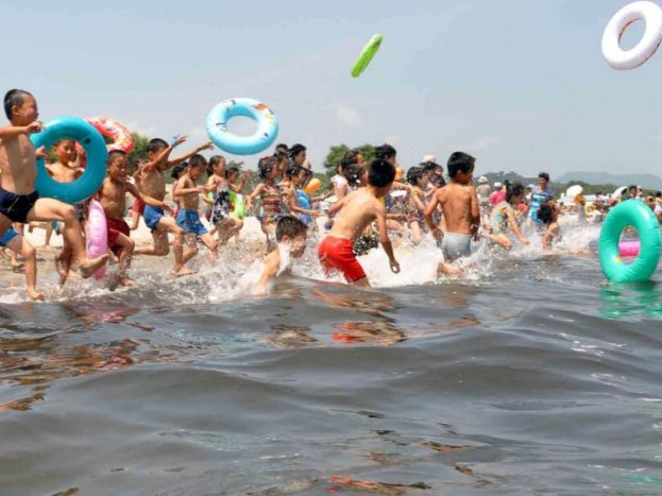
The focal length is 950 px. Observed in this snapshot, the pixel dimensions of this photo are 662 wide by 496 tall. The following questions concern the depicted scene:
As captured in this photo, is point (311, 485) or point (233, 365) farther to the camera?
point (233, 365)

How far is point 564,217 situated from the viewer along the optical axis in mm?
32111

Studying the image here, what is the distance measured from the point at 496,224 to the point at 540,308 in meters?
7.59

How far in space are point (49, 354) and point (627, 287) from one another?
6561mm

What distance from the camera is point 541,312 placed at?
679 centimetres

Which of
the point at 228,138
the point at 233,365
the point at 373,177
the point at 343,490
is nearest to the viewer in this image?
the point at 343,490

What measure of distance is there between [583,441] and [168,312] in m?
3.90

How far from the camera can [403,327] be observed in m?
6.15

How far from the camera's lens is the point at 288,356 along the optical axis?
5104 mm

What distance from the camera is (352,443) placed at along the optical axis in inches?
139

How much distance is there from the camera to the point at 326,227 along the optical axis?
13.4m

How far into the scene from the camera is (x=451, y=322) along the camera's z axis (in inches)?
255

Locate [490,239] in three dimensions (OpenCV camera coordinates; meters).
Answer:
(2.40, -0.13, 14.18)

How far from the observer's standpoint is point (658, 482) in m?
3.12

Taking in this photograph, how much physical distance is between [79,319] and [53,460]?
11.0ft

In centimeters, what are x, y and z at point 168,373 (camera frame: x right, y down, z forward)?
(-77, 60, 453)

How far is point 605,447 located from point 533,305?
425cm

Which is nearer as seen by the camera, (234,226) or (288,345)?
(288,345)

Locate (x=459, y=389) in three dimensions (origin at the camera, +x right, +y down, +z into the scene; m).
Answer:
(0.62, 0.68, 4.54)

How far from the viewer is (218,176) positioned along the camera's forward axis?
12.9m

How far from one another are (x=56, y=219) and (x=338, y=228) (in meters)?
2.24

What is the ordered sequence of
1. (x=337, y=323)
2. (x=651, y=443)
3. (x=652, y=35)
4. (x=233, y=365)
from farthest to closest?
(x=652, y=35) > (x=337, y=323) > (x=233, y=365) > (x=651, y=443)

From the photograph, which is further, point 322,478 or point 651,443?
point 651,443
